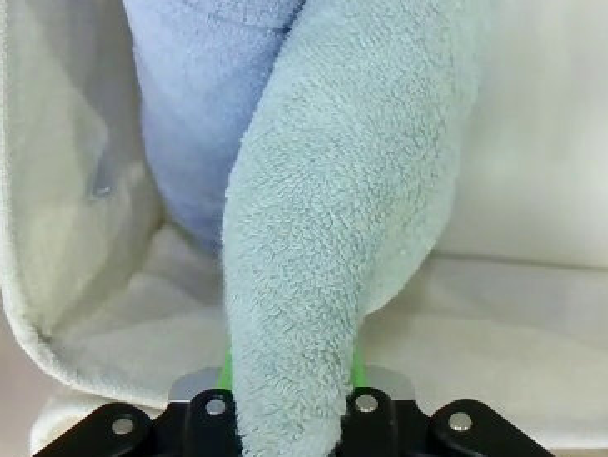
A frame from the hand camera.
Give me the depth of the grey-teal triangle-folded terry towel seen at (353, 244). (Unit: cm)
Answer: The distance from the camera to the grey-teal triangle-folded terry towel seen at (353, 244) is 12.0 cm.
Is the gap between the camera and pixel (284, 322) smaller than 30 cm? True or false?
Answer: True
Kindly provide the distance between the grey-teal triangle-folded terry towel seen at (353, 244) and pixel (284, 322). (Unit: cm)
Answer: Straight-line distance, the grey-teal triangle-folded terry towel seen at (353, 244) to pixel (284, 322): 2.2 cm.
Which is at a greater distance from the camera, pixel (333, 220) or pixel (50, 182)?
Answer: Seen from the camera, of pixel (333, 220) and pixel (50, 182) the further one is pixel (50, 182).
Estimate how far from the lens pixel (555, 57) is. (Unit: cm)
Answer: In this image, the depth of pixel (555, 57) is roughly 26.8 cm.
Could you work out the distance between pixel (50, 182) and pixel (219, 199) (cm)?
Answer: The actual distance between pixel (50, 182) and pixel (219, 199) is close to 8.0 cm.
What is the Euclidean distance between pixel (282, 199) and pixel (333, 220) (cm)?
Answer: A straight line from pixel (282, 199) to pixel (333, 220) would be 1.1 cm long.
